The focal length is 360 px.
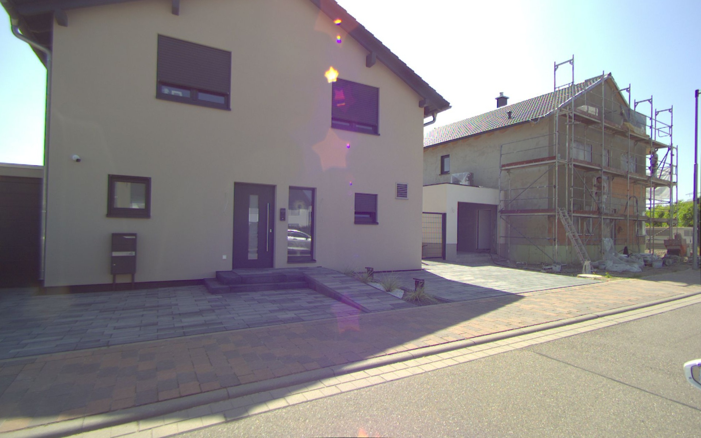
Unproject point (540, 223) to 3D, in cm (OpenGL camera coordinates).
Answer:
(812, -9, -1557)

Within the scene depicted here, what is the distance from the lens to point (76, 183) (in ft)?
24.0

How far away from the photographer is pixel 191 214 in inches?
329

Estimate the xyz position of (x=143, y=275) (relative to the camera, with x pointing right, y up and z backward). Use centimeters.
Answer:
(-460, -113, -790)

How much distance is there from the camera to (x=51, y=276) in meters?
7.13

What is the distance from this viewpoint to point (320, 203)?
32.6ft

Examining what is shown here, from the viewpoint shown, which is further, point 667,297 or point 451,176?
point 451,176

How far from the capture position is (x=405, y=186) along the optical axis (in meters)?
11.3

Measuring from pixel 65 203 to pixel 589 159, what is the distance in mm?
20327

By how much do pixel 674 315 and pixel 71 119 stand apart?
11747 millimetres

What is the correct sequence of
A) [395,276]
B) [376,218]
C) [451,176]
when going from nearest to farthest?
[395,276] < [376,218] < [451,176]

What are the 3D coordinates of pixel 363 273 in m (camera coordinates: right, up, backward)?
(0.25, -1.21, -8.76)

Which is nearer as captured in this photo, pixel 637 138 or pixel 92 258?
pixel 92 258

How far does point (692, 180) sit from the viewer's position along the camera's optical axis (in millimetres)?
13496

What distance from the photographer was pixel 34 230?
792cm

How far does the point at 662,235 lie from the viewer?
19427 mm

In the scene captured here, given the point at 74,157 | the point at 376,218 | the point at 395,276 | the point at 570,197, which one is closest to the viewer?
the point at 74,157

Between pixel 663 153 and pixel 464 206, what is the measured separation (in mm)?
11599

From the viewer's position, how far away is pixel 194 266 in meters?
8.39

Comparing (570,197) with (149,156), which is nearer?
(149,156)

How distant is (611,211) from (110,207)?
19.4 metres

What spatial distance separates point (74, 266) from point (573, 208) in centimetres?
1664

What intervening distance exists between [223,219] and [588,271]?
35.5ft
